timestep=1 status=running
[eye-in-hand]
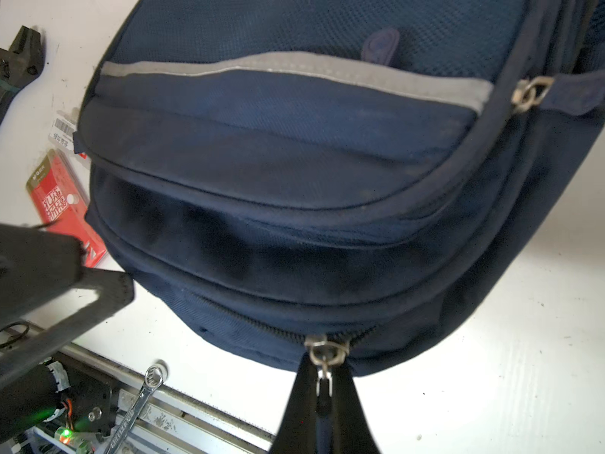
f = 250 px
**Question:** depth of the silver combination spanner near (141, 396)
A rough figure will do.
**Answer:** approximately 313 mm

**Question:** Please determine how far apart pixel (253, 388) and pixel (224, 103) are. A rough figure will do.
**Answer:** approximately 261 mm

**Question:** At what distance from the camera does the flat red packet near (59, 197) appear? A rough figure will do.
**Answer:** approximately 364 mm

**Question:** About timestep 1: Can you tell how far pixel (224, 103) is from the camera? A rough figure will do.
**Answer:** approximately 102 mm

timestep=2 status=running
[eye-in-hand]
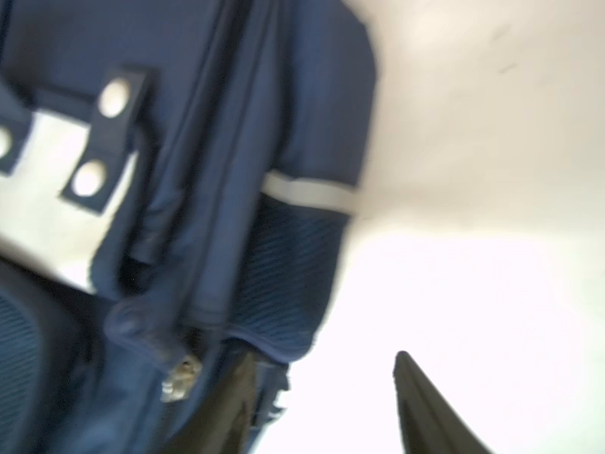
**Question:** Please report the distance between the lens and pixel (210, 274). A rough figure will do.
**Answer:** approximately 115 mm

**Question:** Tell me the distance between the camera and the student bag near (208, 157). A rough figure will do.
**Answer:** approximately 117 mm

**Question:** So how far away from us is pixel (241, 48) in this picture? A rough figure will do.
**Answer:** approximately 117 mm

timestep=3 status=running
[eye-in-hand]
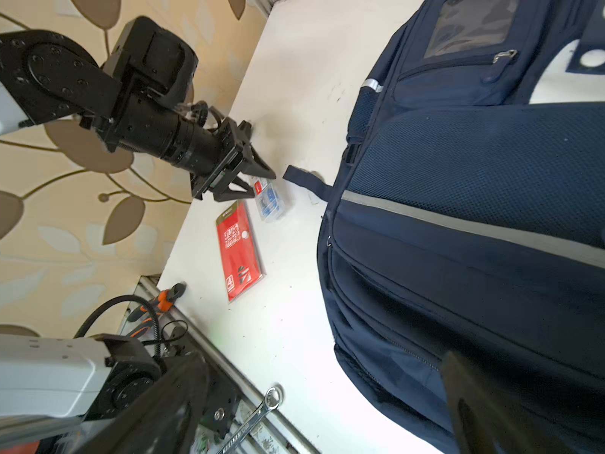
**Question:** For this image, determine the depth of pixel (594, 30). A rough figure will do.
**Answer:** approximately 161 mm

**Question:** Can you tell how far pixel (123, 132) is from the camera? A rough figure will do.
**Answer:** approximately 292 mm

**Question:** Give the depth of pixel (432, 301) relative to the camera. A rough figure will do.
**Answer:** approximately 157 mm

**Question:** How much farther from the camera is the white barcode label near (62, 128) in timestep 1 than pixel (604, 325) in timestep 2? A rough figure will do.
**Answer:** 224 mm

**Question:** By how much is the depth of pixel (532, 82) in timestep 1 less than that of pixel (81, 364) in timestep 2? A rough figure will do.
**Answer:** 38 mm

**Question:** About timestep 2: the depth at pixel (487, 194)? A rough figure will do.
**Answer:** approximately 154 mm

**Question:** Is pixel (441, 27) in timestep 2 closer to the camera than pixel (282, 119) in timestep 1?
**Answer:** no

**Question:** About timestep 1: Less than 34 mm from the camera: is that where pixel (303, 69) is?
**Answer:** no

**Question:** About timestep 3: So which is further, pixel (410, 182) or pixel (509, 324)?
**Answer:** pixel (410, 182)

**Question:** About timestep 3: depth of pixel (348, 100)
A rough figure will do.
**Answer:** approximately 402 mm

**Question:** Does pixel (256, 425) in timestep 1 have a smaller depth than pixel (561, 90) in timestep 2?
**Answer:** no

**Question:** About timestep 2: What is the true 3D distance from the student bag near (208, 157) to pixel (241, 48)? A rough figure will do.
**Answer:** approximately 49 mm

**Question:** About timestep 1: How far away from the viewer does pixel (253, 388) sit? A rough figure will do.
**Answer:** approximately 269 mm

